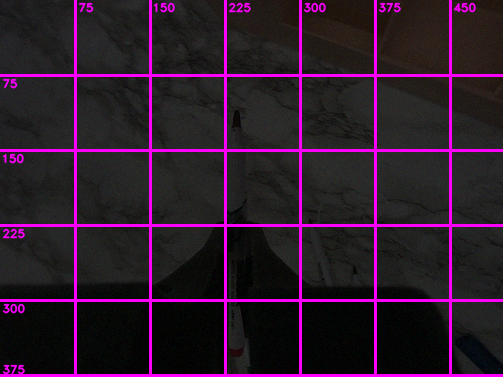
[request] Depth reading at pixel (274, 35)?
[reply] about 272 mm
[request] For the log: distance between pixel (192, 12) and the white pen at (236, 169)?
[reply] about 257 mm
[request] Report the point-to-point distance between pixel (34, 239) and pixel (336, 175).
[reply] about 373 mm
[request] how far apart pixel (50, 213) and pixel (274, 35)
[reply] about 331 mm
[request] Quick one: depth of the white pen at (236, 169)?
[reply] about 139 mm
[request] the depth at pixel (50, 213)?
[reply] about 375 mm
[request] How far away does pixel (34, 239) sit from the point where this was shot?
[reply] about 383 mm
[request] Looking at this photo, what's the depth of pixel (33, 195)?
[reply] about 386 mm
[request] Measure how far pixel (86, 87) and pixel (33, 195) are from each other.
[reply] about 153 mm
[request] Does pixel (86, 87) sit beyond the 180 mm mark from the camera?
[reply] yes
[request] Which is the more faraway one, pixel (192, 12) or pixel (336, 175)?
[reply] pixel (192, 12)
